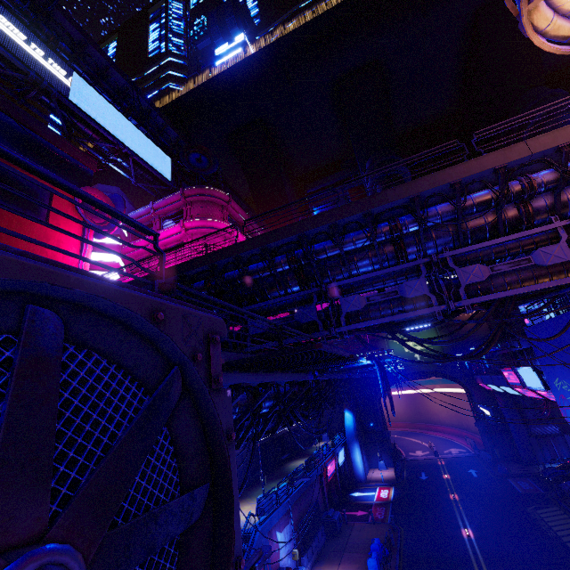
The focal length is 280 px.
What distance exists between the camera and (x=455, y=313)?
1228 centimetres

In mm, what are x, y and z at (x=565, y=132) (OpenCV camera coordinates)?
(9936, -5418, 10109)

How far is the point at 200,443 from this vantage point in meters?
3.31

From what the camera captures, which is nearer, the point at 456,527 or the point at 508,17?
the point at 456,527

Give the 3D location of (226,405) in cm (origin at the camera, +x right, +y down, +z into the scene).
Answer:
(-70, 145, 344)

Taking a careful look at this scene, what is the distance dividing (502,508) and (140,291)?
35.5m

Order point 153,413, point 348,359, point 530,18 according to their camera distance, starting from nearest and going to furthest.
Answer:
point 153,413, point 348,359, point 530,18

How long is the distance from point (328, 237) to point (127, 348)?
39.9 feet

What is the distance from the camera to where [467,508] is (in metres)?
25.7

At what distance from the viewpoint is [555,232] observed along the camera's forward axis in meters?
11.3

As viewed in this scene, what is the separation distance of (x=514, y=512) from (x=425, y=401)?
41.0 meters

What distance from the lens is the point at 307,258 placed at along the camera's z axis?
14.0 m

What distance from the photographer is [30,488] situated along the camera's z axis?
71.3 inches

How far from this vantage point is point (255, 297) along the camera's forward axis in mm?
15891

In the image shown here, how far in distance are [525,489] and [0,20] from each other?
6145 cm

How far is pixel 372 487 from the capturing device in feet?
112

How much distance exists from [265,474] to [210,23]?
10445 centimetres

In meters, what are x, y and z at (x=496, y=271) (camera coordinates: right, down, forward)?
(8.50, -0.55, 11.45)

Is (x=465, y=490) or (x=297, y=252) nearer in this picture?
(x=297, y=252)

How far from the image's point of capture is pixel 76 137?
29281mm

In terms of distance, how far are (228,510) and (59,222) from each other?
29.3m

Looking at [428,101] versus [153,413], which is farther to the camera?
[428,101]

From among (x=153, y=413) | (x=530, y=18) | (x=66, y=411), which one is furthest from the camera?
(x=530, y=18)
